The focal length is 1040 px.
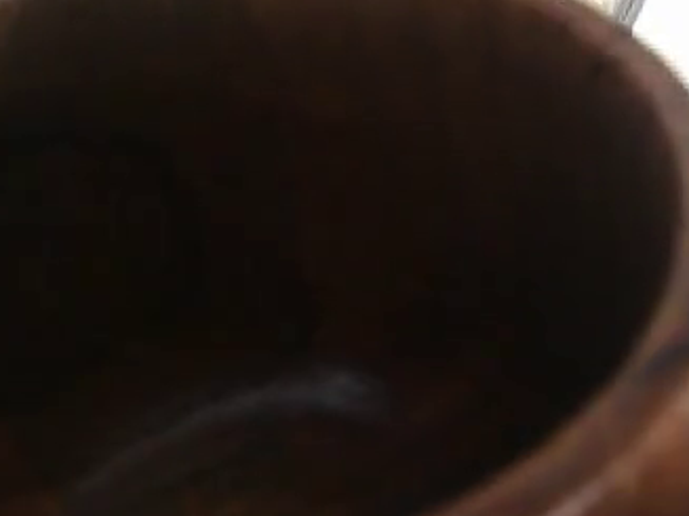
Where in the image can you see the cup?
[203,350]

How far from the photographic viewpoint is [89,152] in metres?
0.108

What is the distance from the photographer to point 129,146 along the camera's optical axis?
0.109m

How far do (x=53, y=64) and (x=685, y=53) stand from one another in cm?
40.3

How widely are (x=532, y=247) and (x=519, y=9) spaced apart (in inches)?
0.96

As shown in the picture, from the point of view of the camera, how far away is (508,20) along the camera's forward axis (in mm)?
95

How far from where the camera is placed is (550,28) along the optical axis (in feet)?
0.302

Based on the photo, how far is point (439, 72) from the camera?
102 millimetres

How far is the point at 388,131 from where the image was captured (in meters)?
0.108

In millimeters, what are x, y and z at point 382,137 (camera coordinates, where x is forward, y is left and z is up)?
(109, -4, 13)

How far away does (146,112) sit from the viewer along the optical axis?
0.108 metres

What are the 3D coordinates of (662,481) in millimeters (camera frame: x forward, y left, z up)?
(64, -18, -13)

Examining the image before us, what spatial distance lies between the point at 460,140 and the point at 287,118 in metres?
0.018

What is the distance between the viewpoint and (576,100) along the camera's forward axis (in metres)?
0.093
